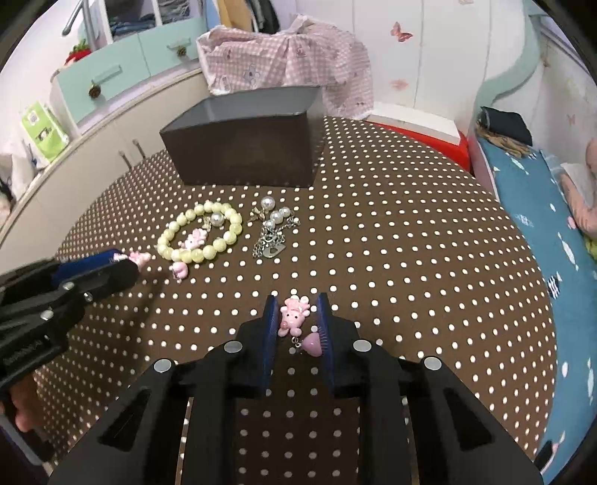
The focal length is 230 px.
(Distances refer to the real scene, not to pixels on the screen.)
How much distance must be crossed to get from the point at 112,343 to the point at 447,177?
34.0 cm

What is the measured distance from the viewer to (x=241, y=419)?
3.75 inches

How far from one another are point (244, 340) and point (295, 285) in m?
0.062

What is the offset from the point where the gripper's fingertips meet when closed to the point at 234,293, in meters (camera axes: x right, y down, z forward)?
(-0.039, -0.008, 0.014)

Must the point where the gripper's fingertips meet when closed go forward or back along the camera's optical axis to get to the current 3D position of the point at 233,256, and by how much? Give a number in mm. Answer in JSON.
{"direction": "forward", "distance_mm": 32}

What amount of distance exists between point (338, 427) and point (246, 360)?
0.214 ft

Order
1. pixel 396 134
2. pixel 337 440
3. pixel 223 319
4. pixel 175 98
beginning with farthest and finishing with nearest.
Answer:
pixel 175 98, pixel 396 134, pixel 223 319, pixel 337 440

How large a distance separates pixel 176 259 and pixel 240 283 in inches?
2.16

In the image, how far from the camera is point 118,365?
114mm

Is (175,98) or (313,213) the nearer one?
(313,213)

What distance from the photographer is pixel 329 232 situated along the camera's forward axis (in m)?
0.164

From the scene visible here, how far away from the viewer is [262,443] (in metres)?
0.086

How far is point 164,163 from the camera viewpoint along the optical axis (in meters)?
0.276

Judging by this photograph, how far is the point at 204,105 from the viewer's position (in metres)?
0.206

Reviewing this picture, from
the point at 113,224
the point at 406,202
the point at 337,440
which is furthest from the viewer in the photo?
the point at 113,224

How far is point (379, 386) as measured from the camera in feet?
0.178

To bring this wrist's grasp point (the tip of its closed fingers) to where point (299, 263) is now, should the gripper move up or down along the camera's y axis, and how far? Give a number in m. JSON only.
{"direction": "up", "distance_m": 0.027}

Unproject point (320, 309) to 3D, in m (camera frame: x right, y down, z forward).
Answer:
(0.012, 0.028, 0.105)

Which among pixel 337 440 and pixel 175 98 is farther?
pixel 175 98

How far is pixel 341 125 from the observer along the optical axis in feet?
0.894

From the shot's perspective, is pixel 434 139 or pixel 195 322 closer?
pixel 195 322

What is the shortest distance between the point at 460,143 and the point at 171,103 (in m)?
1.399

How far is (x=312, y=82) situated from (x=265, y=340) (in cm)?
91.3

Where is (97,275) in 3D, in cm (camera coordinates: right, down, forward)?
(-11.1, 1.5, 9.5)

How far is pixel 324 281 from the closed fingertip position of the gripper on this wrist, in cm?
2.7

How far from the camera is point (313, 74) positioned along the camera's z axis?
0.686 meters

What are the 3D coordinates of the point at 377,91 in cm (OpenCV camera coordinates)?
(52.8, -99.9, 114.2)
